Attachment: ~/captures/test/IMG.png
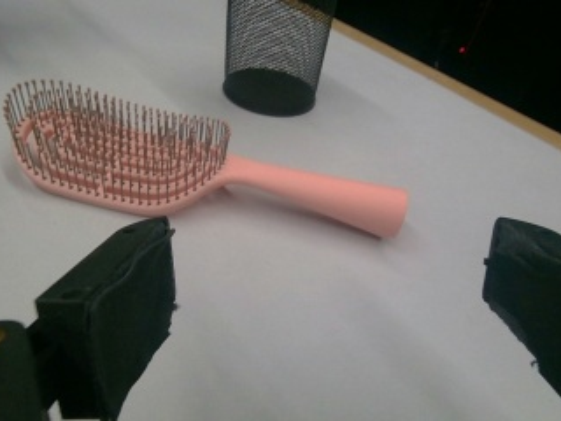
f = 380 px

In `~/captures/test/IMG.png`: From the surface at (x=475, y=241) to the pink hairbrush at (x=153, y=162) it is 20.0 centimetres.
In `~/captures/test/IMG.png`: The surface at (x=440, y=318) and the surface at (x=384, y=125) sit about 19.2 centimetres from each other.
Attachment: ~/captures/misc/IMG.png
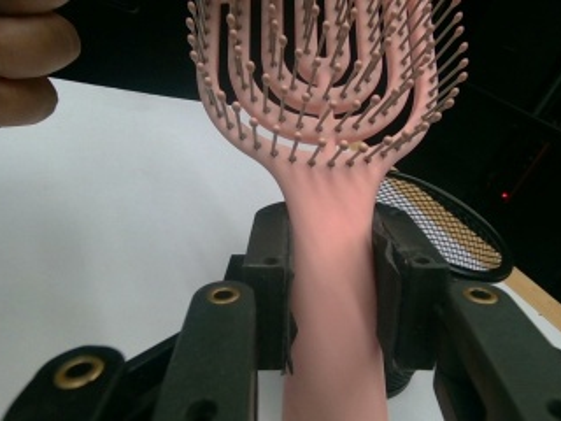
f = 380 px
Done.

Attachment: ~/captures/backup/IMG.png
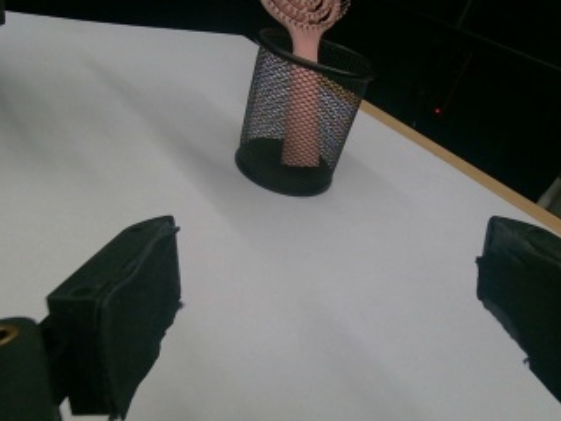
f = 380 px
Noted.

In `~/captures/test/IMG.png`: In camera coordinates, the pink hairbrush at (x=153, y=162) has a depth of 22.0 centimetres.
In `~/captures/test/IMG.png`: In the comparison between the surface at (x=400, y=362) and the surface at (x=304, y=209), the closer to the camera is the surface at (x=400, y=362).
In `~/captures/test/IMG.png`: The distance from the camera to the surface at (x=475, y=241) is 23.2 centimetres.
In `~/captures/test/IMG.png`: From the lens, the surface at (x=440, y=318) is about 18.6 centimetres away.
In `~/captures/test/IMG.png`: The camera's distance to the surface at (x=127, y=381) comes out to 7.0 centimetres.
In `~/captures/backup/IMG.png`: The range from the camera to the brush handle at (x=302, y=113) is 25.6 centimetres.
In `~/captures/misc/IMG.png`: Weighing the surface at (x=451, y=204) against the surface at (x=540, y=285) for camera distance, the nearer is the surface at (x=451, y=204).
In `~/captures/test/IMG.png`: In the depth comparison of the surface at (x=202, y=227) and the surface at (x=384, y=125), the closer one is the surface at (x=202, y=227).
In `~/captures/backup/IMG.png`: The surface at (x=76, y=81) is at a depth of 35.6 centimetres.
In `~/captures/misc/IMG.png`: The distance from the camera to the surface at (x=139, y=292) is 22.0 centimetres.
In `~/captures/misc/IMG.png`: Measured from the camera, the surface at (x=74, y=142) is 32.6 centimetres away.
